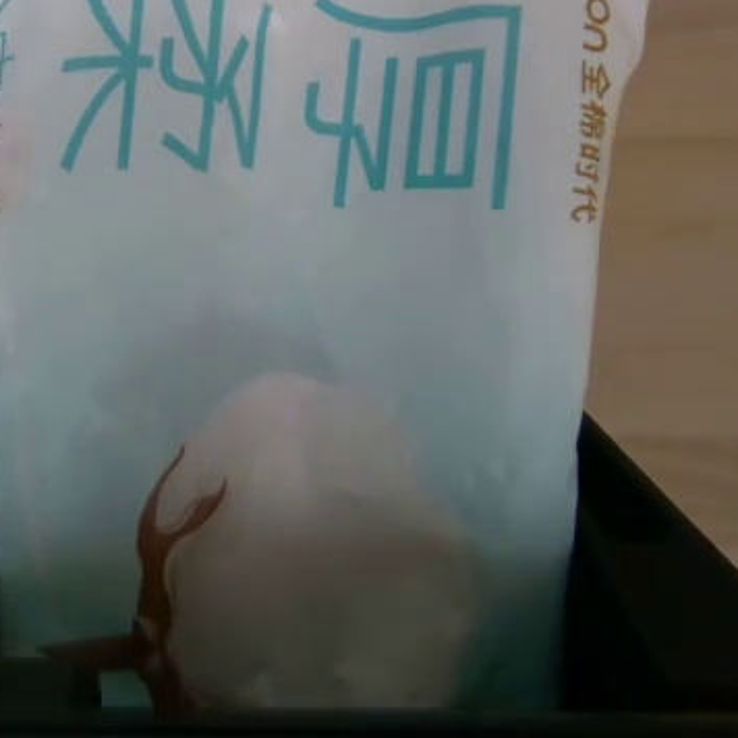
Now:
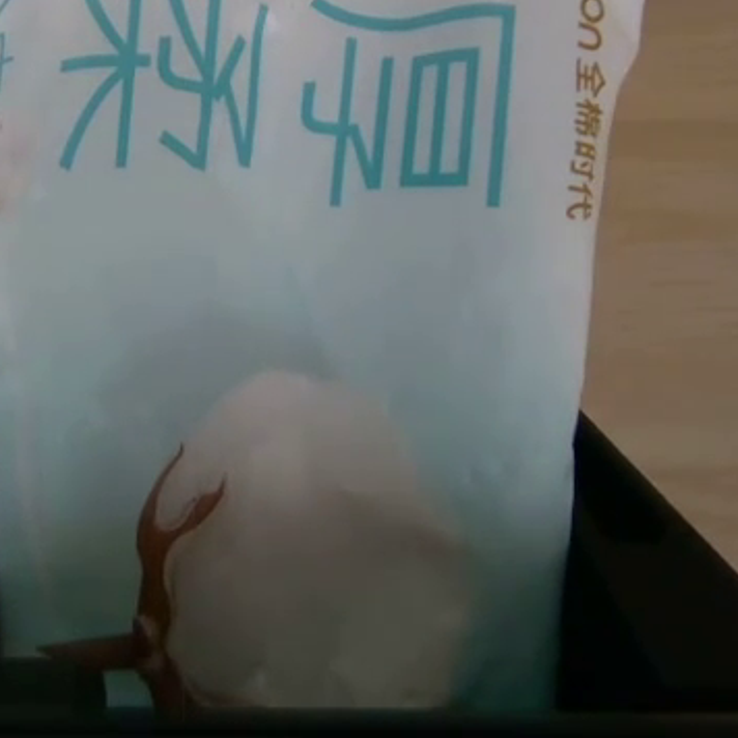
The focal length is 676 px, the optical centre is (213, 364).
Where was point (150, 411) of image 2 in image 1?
moved
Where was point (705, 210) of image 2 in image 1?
[709, 220]
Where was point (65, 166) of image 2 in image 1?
moved
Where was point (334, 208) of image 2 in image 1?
moved
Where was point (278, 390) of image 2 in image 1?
moved
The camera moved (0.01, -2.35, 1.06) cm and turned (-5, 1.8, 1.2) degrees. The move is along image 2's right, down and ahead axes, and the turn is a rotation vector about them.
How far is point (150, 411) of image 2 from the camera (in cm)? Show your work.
Match in image 1: it moved, so can't triangulate
Depth by eye ≈ 7.8 cm
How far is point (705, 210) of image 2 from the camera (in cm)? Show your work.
Match in image 1: (709, 220)
Lens distortion: too large to triangulate
Depth by eye ≈ 23.0 cm
